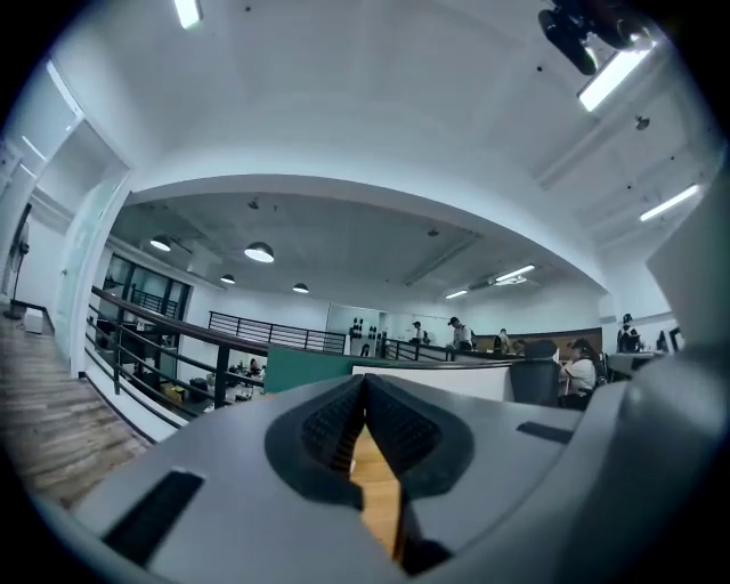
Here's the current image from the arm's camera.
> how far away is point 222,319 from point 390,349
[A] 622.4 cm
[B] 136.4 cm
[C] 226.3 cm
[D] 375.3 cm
A
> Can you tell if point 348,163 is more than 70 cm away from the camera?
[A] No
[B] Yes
B
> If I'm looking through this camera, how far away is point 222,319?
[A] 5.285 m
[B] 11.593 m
A
